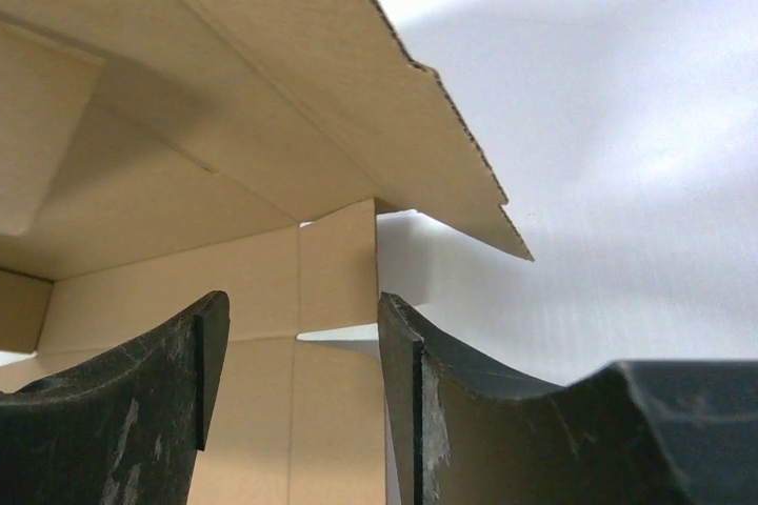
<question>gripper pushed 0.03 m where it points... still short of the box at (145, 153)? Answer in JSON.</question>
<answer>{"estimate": true}</answer>
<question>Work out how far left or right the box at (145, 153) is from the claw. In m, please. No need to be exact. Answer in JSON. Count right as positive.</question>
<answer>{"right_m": -0.06}</answer>
